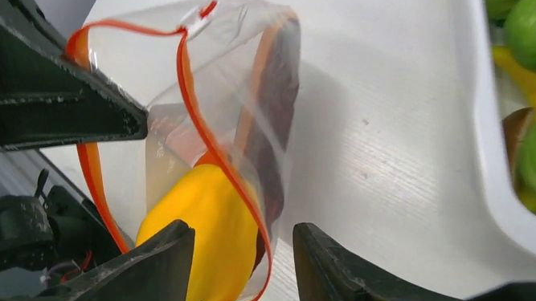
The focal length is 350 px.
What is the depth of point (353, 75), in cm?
40.5
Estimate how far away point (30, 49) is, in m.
0.163
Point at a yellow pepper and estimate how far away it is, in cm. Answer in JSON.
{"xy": [204, 202], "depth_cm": 21.3}
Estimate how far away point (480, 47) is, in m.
0.229
